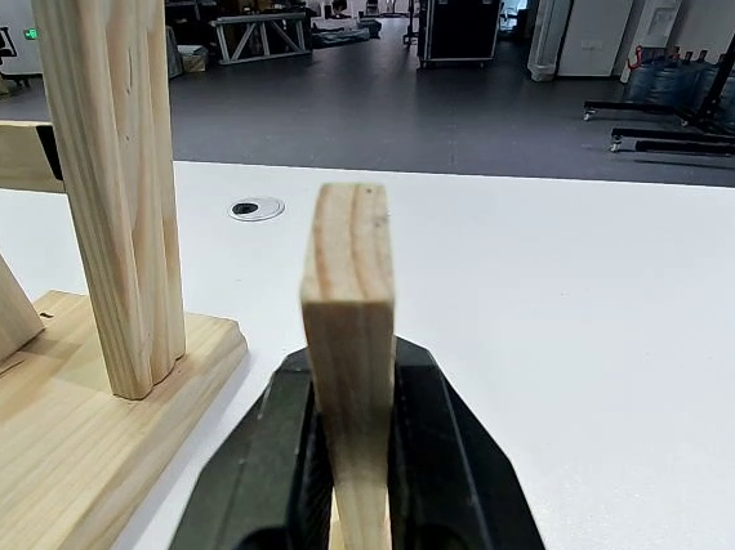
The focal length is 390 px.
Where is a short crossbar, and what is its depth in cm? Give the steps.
Position in the image: (352, 258)
Edges: (317, 399), (393, 398)
Size in pixels = √((393 - 317)² + (399 - 398)²) = 76 px
Physical size ≈ 1.3 cm
Depth = focal length × physical size / size in pixels = 390 × 1.3 / 76 = 6.7 cm
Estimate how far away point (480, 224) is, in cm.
38.9
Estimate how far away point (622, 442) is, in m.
0.204
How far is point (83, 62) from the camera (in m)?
0.116
